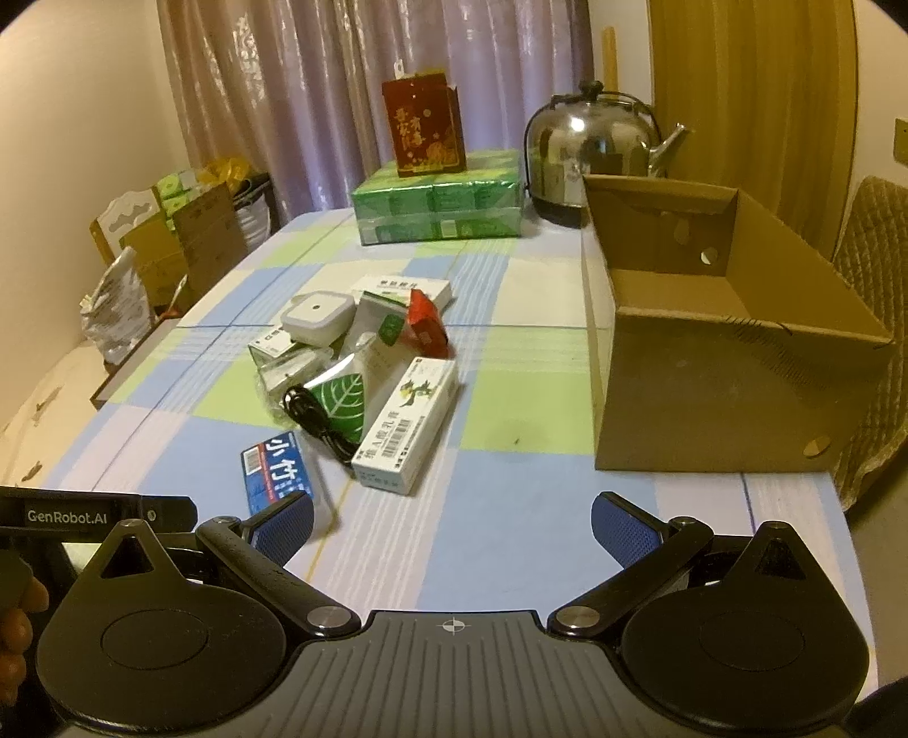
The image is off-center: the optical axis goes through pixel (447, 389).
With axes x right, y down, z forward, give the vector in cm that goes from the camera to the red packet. (-2.3, -6.0, 37.5)
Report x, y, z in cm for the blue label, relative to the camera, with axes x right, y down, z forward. (-12.0, 5.6, 27.4)
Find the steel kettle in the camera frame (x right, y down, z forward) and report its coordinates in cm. (21.5, -36.5, 55.2)
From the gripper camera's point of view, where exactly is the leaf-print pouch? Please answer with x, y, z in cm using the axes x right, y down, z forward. (-8.6, 0.7, 32.8)
